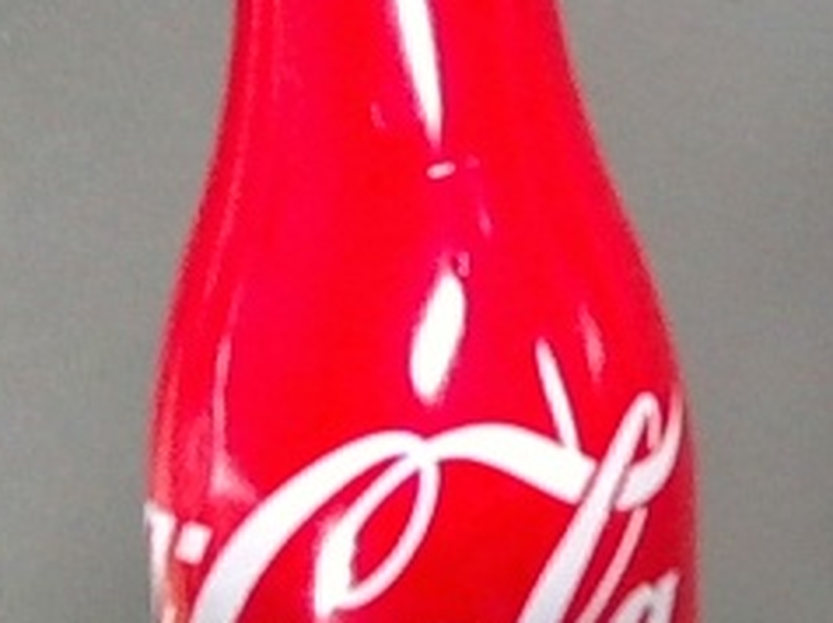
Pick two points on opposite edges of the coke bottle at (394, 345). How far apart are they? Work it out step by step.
Real span ≈ 4.1 cm
Endpoints: (166, 351), (666, 340)
Apparent span = sqrt((666 - 166)^2 + (351 - 340)^2) = 500 px
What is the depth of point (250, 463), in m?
0.103
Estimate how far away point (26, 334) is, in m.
0.324
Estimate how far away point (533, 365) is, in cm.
10.3
